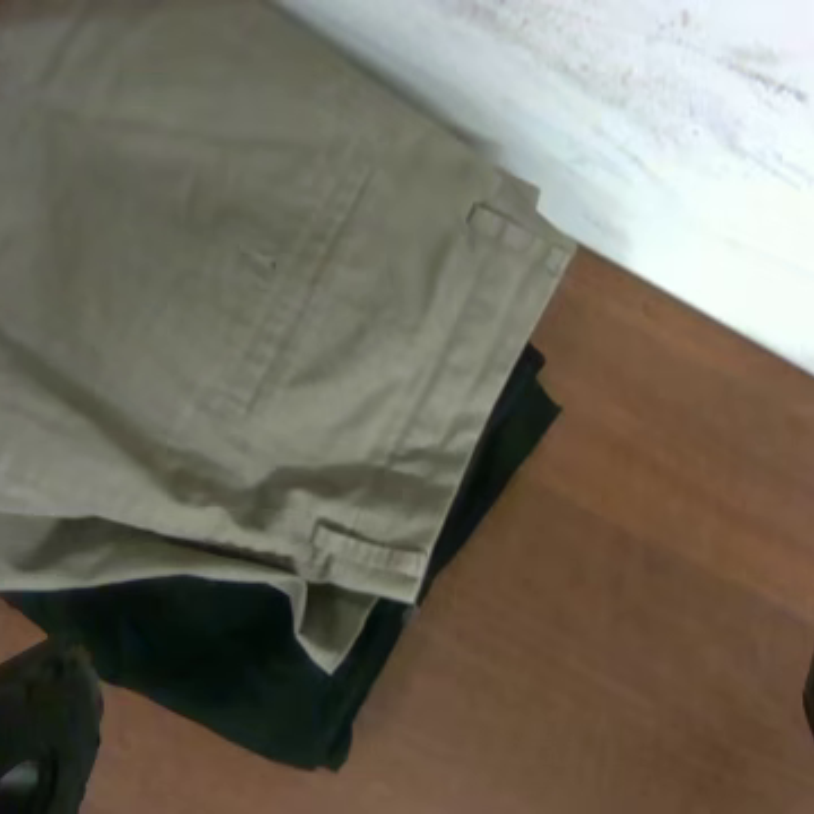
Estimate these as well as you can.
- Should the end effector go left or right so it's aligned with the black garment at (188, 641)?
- Left, no doubt.
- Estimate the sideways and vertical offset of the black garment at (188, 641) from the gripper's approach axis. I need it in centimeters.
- Move 12.3 centimeters to the left and 16.9 centimeters down.
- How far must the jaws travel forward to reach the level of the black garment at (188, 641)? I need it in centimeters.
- That'd be 18.2 centimeters.
